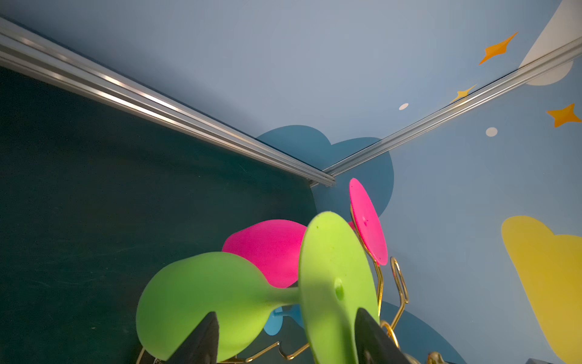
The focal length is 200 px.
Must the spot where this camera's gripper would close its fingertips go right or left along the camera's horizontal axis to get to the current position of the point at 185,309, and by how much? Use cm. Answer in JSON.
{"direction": "left", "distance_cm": 6.4}

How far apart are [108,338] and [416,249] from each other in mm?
784

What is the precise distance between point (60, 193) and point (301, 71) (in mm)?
387

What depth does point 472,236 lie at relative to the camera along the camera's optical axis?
0.61 m

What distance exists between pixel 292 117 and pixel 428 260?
0.60 metres

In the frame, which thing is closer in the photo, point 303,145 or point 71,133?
point 71,133

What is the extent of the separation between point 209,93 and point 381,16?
305 millimetres

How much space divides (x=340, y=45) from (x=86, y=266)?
0.47 m

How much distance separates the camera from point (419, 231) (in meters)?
0.68

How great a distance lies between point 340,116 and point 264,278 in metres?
0.49

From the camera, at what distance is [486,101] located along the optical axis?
0.60m

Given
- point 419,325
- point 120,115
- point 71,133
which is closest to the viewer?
point 71,133

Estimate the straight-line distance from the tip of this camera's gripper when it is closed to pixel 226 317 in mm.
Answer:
47

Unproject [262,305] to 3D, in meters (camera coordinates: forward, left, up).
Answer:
(0.125, 0.015, -0.058)

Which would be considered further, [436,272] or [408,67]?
[436,272]

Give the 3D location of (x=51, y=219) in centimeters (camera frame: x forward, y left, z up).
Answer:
(23.1, 26.5, -1.6)

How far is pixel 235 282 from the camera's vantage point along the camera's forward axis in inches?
5.32

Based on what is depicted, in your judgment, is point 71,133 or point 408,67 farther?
point 408,67

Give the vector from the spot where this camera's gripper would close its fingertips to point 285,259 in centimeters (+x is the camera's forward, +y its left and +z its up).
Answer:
(11.4, 0.0, -0.4)

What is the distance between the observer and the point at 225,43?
297mm

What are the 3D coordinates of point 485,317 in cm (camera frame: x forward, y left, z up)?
(58.1, -56.8, -30.2)

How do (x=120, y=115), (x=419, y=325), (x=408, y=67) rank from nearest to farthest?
(x=120, y=115), (x=408, y=67), (x=419, y=325)

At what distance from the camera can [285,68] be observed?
0.36 m

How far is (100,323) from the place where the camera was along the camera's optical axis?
23.6cm

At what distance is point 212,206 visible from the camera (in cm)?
41.5

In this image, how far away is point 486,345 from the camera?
0.58 m

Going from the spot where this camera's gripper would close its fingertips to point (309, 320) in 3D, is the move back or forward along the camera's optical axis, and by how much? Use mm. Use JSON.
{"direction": "back", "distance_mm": 18}
